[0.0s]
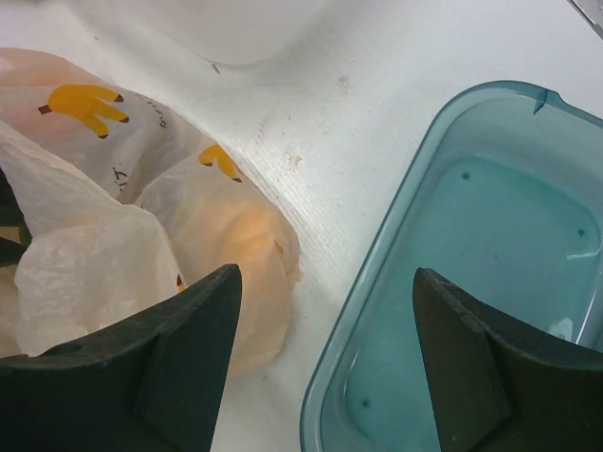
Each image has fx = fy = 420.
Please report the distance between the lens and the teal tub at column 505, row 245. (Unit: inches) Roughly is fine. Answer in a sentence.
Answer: Its depth is about 15 inches.
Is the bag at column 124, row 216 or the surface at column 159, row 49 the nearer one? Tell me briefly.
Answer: Looks like the bag at column 124, row 216.
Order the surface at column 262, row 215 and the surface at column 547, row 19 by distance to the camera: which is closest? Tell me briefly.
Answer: The surface at column 262, row 215.
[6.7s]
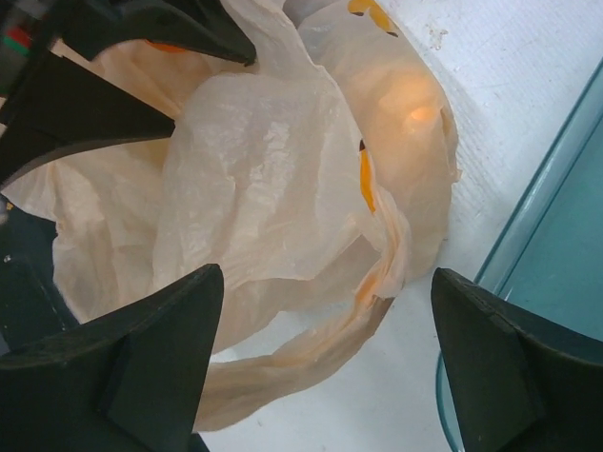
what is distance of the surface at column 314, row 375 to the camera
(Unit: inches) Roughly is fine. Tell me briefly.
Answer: About 7 inches from the camera.
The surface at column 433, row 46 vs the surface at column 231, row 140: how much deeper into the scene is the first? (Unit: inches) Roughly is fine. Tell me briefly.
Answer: Roughly 4 inches farther from the camera.
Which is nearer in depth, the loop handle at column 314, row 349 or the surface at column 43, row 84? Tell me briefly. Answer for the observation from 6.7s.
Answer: The loop handle at column 314, row 349, it seems.
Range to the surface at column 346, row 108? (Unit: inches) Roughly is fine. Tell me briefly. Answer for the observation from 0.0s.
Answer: Roughly 16 inches.
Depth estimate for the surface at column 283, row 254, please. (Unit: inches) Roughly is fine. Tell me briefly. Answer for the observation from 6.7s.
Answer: Close to 7 inches.
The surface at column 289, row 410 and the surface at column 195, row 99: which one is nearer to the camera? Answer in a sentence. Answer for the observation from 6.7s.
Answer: The surface at column 195, row 99 is in front.
